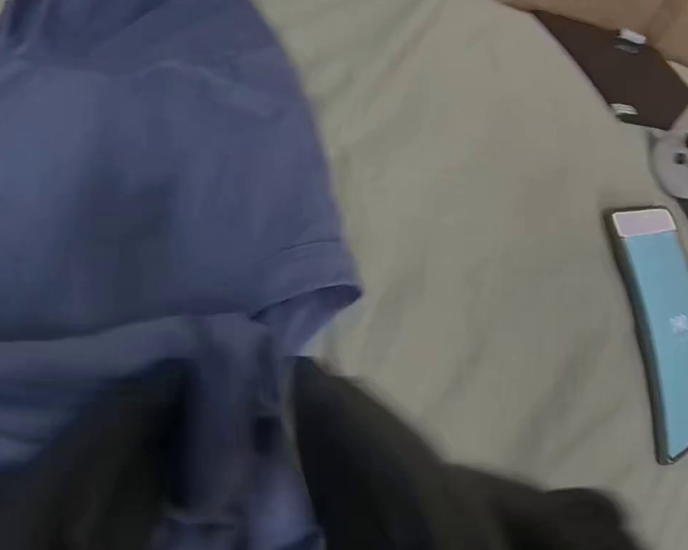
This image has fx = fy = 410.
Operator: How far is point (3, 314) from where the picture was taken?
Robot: roughly 4.9 in
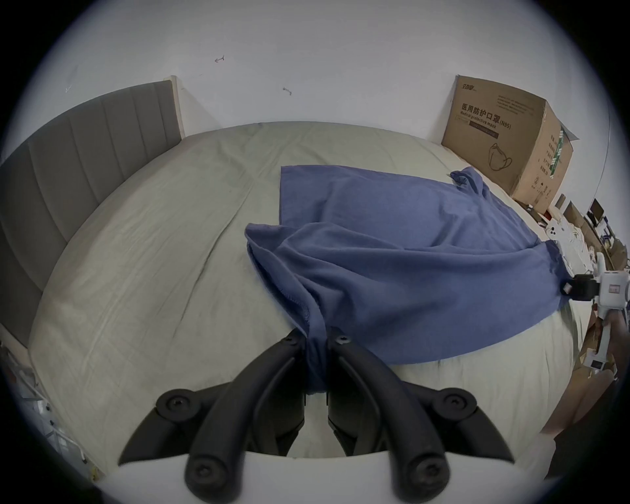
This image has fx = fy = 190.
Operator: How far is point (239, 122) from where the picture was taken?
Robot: roughly 30.3 in
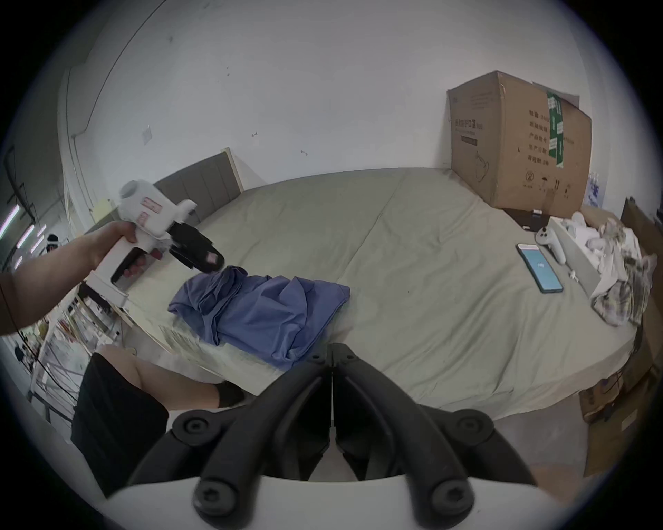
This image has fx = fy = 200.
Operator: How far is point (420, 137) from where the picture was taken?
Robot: roughly 36.7 in
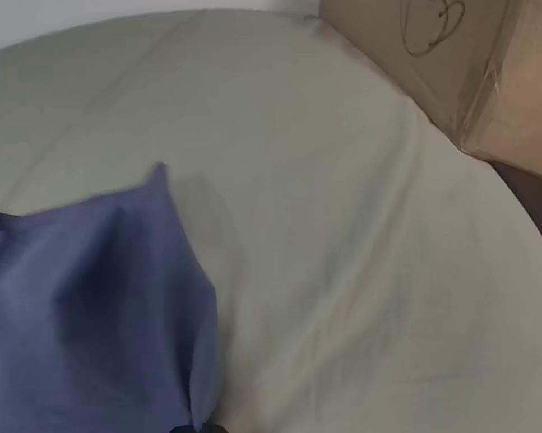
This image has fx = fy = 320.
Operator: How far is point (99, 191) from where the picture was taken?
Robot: roughly 7.6 in
